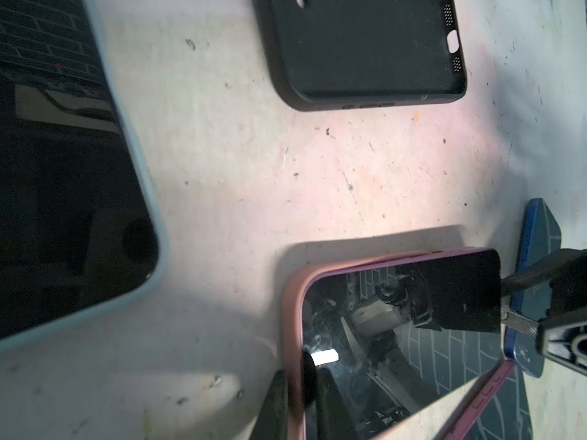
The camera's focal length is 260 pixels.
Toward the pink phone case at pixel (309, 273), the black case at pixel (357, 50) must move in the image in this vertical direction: down.
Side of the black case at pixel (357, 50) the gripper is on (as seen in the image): left
